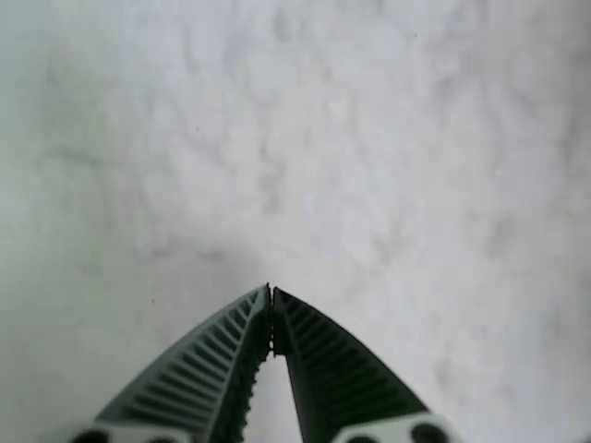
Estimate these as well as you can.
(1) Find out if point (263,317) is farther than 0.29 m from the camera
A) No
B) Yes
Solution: A
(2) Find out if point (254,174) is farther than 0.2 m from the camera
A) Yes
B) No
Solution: B
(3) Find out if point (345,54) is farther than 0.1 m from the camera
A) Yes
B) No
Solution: A
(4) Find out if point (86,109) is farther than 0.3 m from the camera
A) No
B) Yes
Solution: A
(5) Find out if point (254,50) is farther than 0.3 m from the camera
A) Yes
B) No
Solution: B
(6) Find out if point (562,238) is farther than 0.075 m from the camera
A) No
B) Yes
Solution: B
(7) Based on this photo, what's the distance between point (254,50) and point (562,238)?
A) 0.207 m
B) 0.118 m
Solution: B
